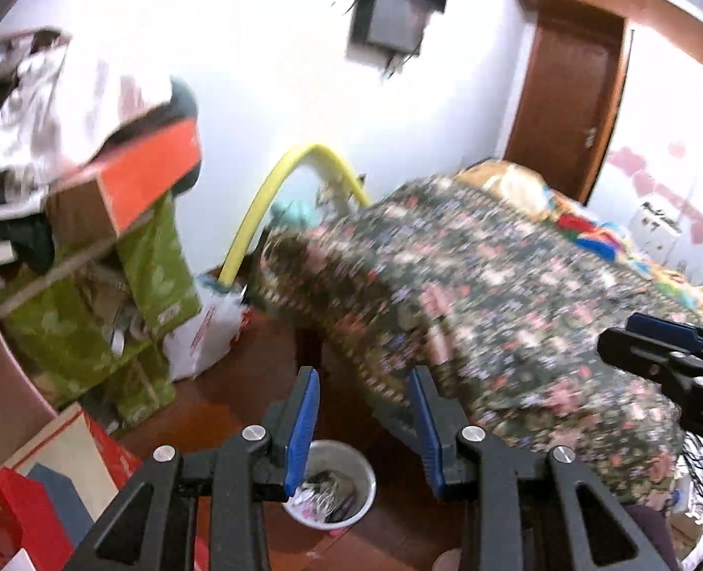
Measure the straight-line distance from the floral cloth at (x=491, y=326) to pixel (x=506, y=116). Use a full sentence. Not visible? Then just say "NOT_FOUND".
Answer:
distance from the floral cloth at (x=491, y=326) to pixel (x=506, y=116) is roughly 113.6in
distance from camera to the brown door? Use a full sentence. Not visible? Then just say "NOT_FOUND".
Answer:
Relative to the camera, the brown door sits at a depth of 72.4in.
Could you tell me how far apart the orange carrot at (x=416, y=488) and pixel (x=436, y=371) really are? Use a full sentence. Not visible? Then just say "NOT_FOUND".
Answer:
NOT_FOUND
Locate the small white bin and estimate the distance from the camera (inches). Not visible? Then just say "NOT_FOUND".
Answer:
(x=368, y=481), 19.2in
